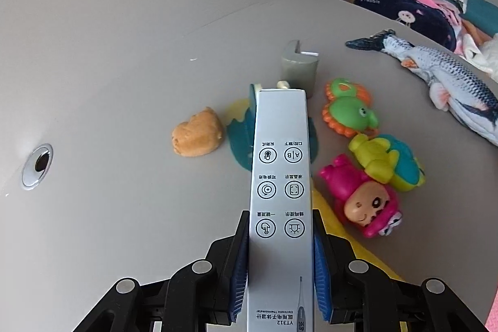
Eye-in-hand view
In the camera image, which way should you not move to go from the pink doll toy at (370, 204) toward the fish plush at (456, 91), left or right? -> left
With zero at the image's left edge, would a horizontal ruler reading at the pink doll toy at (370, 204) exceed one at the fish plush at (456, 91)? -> no
